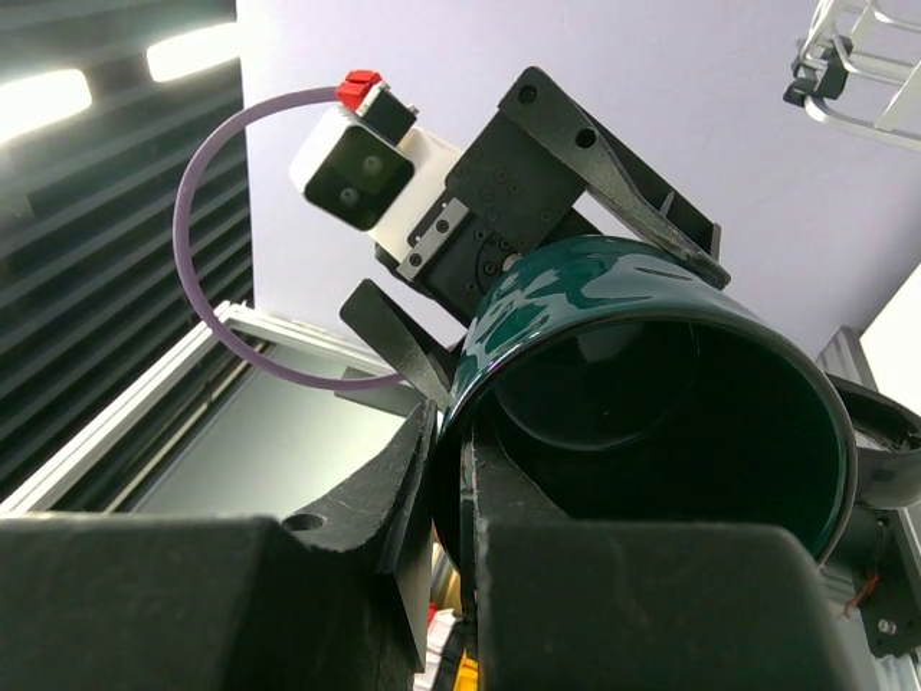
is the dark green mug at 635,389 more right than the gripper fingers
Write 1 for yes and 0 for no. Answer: 1
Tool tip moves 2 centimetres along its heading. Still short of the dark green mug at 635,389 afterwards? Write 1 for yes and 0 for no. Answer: 1
